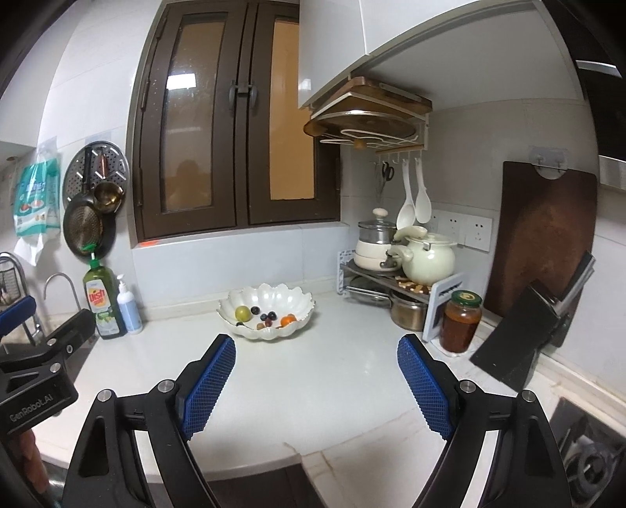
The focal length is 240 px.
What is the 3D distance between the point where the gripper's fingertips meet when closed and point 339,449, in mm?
309

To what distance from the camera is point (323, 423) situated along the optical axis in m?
0.36

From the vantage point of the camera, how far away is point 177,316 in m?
0.71

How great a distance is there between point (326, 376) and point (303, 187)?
664mm

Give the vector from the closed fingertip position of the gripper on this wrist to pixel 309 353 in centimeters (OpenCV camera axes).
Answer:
(-1.9, 17.1, 43.1)

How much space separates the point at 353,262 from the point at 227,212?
467 mm

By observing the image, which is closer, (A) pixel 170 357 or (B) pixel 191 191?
(A) pixel 170 357

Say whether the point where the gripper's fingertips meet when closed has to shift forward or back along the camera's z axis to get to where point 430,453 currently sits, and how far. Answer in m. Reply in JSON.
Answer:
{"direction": "forward", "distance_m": 0.143}

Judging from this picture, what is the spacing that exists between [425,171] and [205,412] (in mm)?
822

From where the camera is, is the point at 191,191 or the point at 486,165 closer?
the point at 486,165

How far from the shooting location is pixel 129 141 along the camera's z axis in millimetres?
520

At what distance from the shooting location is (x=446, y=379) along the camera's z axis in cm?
7.8

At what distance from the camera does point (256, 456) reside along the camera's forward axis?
0.29m

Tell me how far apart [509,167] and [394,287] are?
17.94 inches

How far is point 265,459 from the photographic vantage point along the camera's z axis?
0.28 metres

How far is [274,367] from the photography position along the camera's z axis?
20.00 inches

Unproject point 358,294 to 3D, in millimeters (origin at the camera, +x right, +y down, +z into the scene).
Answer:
(155, 100, 895)

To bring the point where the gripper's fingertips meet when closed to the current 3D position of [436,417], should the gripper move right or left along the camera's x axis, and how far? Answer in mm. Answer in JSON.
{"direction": "right", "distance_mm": 44}

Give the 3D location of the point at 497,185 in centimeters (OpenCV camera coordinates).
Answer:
(46.8, -21.6, 46.7)

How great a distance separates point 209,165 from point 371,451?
885 mm

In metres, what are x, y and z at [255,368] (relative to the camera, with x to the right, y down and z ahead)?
(-0.140, 0.228, 0.503)

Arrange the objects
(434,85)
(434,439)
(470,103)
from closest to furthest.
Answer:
1. (434,439)
2. (434,85)
3. (470,103)

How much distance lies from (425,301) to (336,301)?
0.35m

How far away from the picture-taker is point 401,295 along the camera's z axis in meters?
0.65

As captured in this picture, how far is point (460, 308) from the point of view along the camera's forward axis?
494mm

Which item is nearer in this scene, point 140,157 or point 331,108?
point 331,108

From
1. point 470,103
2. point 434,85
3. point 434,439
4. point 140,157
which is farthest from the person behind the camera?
point 140,157
